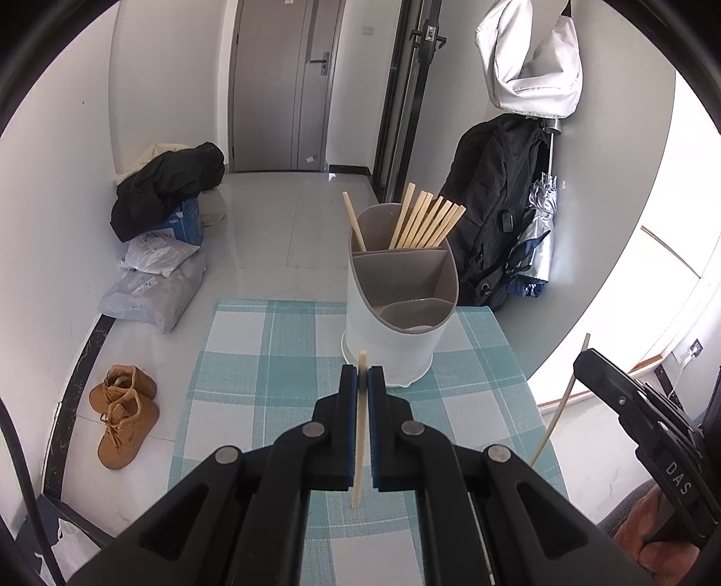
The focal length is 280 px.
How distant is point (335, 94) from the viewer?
174.0 centimetres

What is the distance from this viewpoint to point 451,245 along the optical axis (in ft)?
1.601

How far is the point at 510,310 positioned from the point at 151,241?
1249 millimetres

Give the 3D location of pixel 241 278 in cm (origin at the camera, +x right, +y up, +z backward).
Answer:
(-48.9, 12.0, -107.1)

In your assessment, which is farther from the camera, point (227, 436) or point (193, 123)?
point (193, 123)

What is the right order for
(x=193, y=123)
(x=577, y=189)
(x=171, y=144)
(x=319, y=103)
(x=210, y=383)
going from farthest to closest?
(x=319, y=103)
(x=193, y=123)
(x=171, y=144)
(x=577, y=189)
(x=210, y=383)

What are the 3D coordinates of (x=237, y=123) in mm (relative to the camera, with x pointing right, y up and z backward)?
(-1031, 1539, -1787)

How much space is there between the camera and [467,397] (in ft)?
1.043

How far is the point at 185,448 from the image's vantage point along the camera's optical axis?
21.9cm

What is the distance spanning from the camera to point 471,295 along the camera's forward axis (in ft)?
1.586

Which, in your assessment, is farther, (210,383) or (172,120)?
(172,120)

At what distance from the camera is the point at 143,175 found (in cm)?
67.7

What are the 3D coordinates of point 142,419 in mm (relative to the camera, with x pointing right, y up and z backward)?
(-578, -297, -523)

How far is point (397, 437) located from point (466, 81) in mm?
972

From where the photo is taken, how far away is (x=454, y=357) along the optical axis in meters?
0.364

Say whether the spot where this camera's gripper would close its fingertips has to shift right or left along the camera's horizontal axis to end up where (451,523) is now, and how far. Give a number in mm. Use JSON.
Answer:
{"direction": "right", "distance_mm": 19}

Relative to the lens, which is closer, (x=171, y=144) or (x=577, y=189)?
(x=577, y=189)

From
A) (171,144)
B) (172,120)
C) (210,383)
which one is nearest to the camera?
(210,383)

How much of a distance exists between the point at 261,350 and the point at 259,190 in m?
1.810

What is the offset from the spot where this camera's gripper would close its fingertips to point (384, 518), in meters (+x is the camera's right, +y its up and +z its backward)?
(0.023, -0.163, -0.074)

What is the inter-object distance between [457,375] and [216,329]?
1.079ft

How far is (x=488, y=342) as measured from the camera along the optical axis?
390 mm

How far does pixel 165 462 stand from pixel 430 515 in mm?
788

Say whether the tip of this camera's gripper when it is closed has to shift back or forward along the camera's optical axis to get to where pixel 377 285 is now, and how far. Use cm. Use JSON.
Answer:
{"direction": "forward", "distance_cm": 15.0}

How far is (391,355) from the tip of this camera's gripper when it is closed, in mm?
147

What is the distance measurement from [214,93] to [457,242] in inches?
87.80

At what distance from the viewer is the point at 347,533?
0.190 metres
